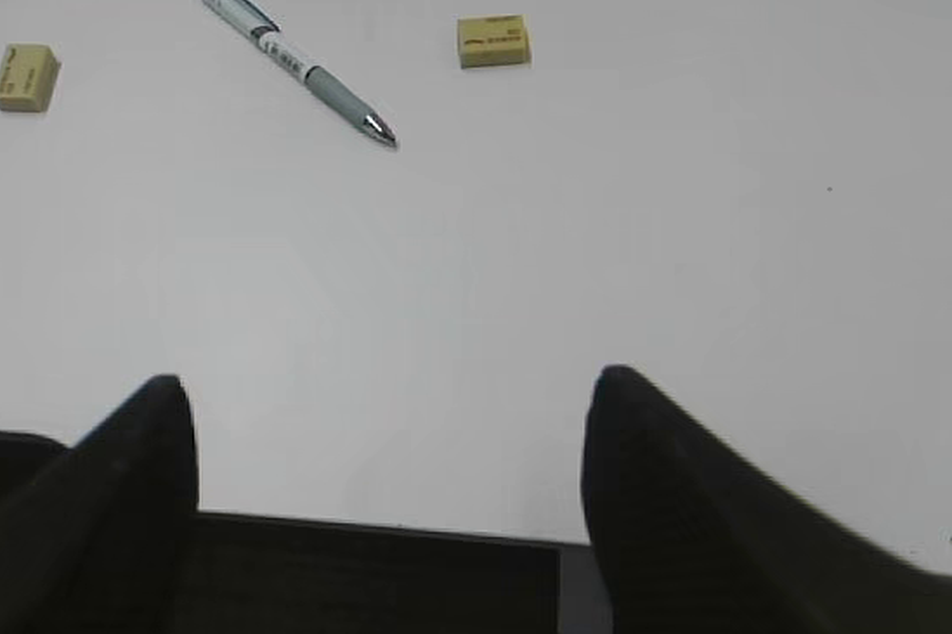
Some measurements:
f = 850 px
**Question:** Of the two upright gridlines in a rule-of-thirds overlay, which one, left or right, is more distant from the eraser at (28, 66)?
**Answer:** right

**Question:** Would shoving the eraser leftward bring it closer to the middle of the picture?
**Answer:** no

